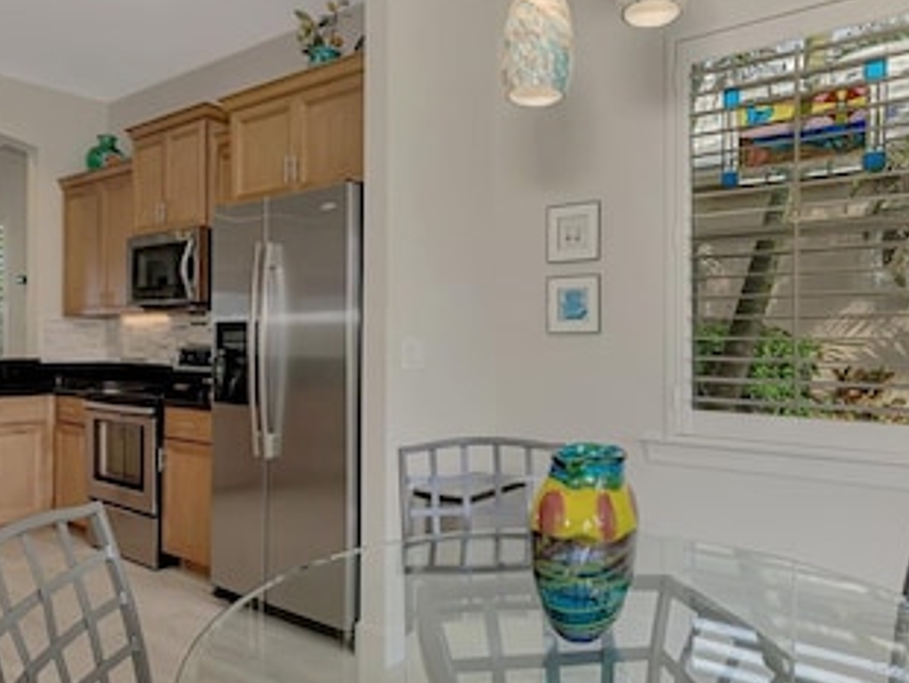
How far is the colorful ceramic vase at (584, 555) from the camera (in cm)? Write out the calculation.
Endpoints: (584, 442), (584, 644)
True size ≈ 34.0 cm
Size in the image = 644 - 442 = 202 px
Focal length ≈ 720 px
Distance from the camera = focal length * true size / size in the image = 720 * 34.0 / 202 = 121.2 cm
